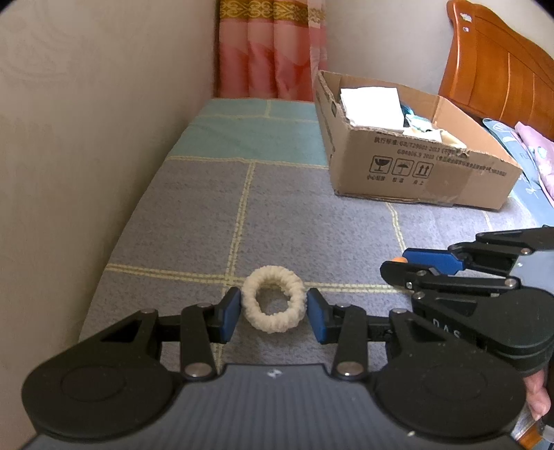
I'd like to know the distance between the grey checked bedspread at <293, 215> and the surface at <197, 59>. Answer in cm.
About 42.5 cm.
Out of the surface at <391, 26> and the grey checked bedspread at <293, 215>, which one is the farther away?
The surface at <391, 26>.
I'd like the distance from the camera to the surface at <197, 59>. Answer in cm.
About 42.2 cm.
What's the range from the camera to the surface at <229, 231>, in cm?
About 21.2 cm.
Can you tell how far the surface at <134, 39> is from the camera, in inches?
About 7.4 in.
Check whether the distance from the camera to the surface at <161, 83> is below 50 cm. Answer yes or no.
Yes.
